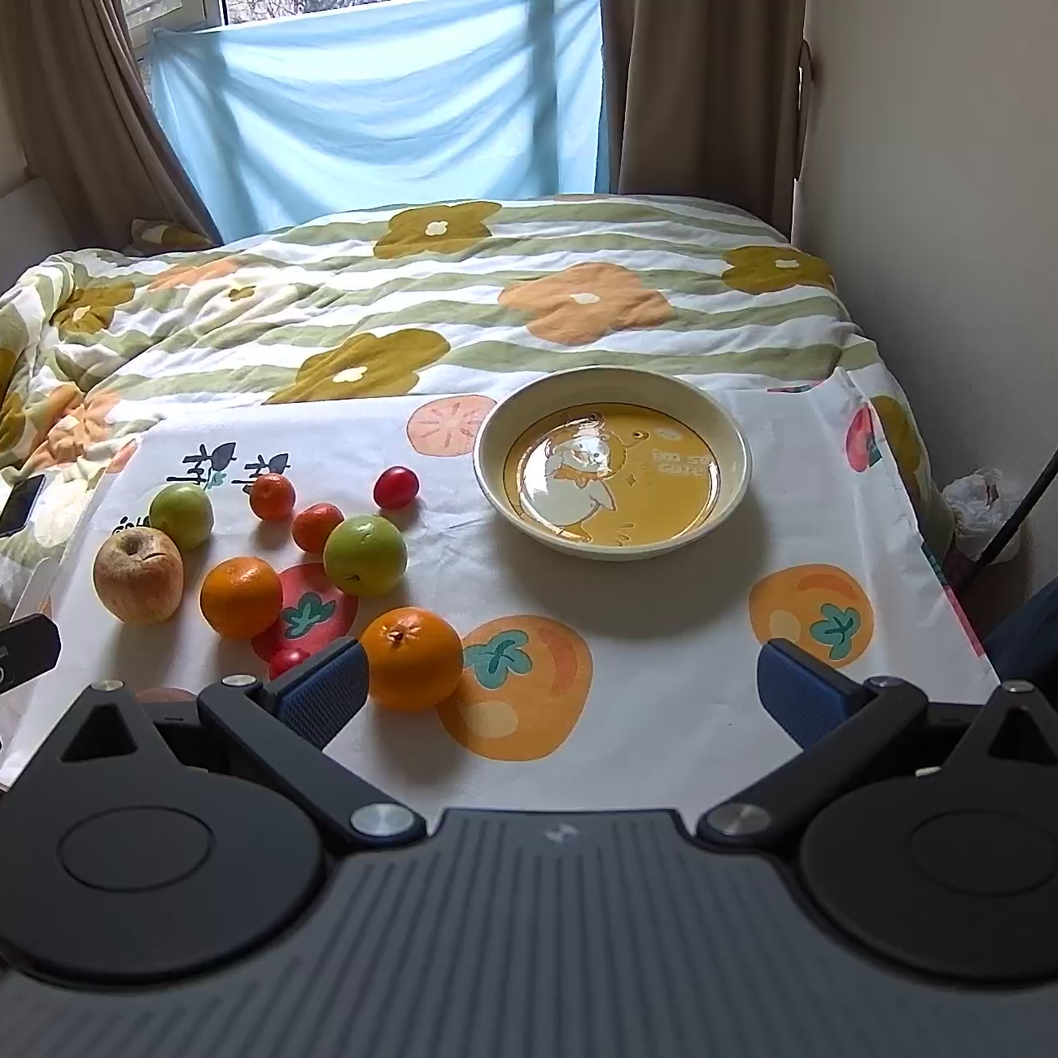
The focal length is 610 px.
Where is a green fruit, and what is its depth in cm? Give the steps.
Pixel: (367, 548)
Endpoints: (365, 515), (365, 596)
Span in pixels = 596 - 515 = 81 px
Actual span ≈ 5.1 cm
Distance = focal length * actual span / span in pixels = 610 * 5.1 / 81 = 38.4 cm
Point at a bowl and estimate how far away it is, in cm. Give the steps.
Pixel: (615, 465)
Endpoints: (474, 463), (750, 463)
Span in pixels = 750 - 474 = 276 px
Actual span ≈ 19.8 cm
Distance = focal length * actual span / span in pixels = 610 * 19.8 / 276 = 43.8 cm
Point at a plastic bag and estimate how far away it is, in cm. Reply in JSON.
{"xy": [981, 501], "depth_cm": 77.1}
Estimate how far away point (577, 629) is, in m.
0.371
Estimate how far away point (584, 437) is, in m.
0.484
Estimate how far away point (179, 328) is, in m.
1.038
